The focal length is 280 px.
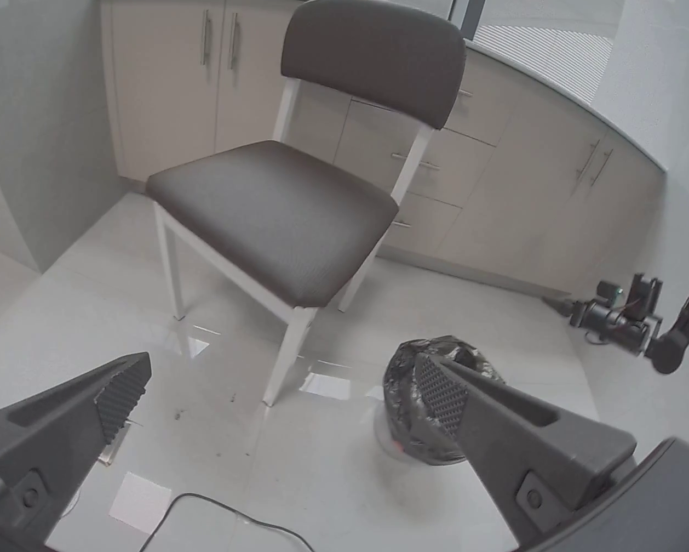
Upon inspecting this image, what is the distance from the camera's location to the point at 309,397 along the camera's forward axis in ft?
2.31

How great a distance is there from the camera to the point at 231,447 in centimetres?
56.3

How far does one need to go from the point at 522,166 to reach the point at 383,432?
2.768 ft

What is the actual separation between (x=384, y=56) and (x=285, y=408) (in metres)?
0.79

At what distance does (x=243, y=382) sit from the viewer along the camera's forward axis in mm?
667

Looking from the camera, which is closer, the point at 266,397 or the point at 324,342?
the point at 266,397

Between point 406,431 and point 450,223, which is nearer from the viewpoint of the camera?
point 406,431

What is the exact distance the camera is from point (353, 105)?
26.66 inches

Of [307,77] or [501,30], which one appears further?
[501,30]

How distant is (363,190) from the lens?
57.0cm

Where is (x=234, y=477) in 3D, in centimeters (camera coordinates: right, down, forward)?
(-20.6, 44.1, 52.4)

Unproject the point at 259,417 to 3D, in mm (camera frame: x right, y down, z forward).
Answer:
(-183, 339, 629)

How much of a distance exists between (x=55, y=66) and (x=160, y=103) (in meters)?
0.33

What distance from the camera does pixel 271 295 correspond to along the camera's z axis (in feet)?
1.28

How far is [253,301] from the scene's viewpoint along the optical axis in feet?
2.73

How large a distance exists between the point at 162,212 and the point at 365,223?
0.35 m

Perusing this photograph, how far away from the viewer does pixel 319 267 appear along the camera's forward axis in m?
0.37

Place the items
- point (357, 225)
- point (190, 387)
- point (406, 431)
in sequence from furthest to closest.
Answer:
point (190, 387), point (406, 431), point (357, 225)

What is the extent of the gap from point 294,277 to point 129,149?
886 millimetres

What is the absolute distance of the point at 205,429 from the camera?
563mm

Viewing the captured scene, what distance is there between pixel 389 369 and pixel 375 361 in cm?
24.4

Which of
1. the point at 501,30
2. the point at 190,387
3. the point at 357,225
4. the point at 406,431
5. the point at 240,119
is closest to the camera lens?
the point at 357,225

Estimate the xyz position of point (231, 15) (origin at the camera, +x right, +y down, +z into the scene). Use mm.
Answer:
(-248, -637, 473)
